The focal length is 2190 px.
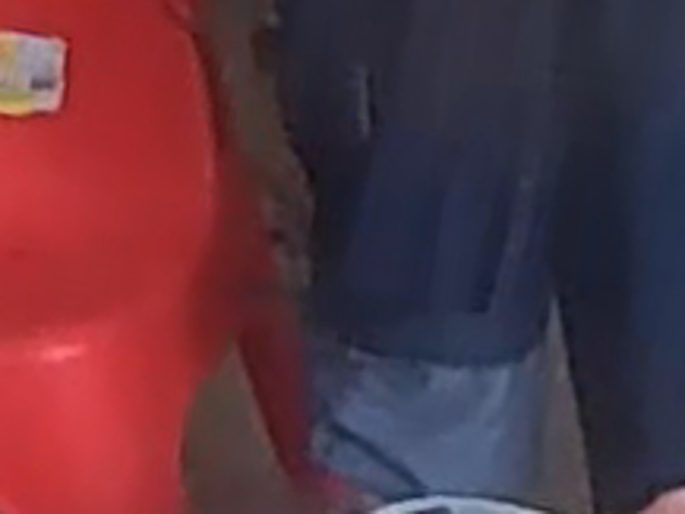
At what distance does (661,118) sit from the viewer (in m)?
1.34

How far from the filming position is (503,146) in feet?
4.25

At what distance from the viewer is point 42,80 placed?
177.8 cm

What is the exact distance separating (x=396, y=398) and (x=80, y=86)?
492 millimetres

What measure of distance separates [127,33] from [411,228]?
1.677ft

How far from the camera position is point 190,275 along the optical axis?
172.5 cm

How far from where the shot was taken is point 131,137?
5.786 ft

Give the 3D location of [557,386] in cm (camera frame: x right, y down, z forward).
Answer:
(13.7, 8.3, 139.6)

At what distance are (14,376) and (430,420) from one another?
0.36 meters

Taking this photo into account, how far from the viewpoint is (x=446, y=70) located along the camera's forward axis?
1.26 m

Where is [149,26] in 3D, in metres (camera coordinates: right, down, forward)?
(-0.151, -0.182, 1.758)

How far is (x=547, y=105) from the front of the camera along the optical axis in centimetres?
129.4

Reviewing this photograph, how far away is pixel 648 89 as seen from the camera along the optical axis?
4.370ft

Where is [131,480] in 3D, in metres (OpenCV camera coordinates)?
(-0.151, 0.161, 1.589)

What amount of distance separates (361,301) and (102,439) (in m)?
0.30

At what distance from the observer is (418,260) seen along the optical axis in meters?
1.34
